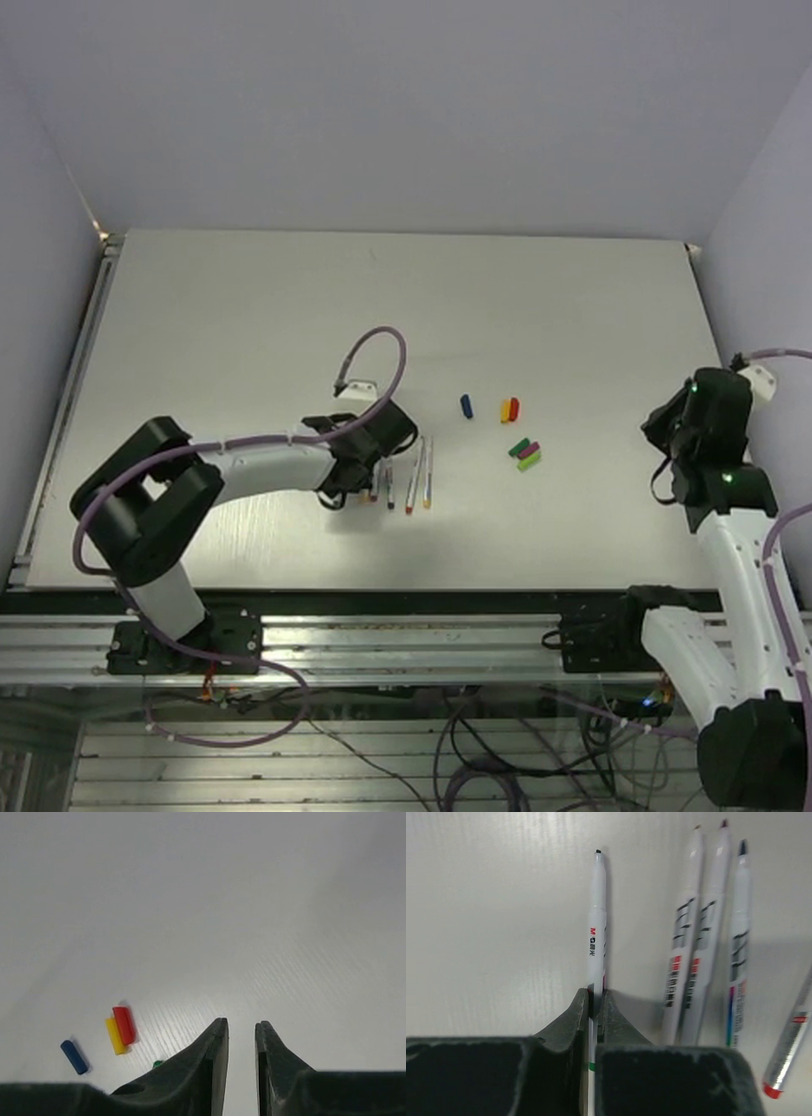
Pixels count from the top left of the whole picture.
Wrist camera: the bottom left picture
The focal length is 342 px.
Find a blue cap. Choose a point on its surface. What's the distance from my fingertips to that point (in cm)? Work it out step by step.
Where the fingertips would meet: at (247, 1023), depth ~ 14.9 cm
Blue cap: at (74, 1057), depth ~ 37.3 cm
Ahead = object depth - fingertip depth = 37.3 - 14.9 = 22.4 cm
Right of the fingertips ~ -19.7 cm
Down from the fingertips ~ 6.4 cm
Distance = sqrt(ahead**2 + right**2 + down**2) = sqrt(22.4**2 + (-19.7)**2 + 6.4**2) = 30.5 cm
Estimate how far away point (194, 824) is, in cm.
35.3
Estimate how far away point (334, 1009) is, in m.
0.289
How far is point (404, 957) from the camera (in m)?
0.274
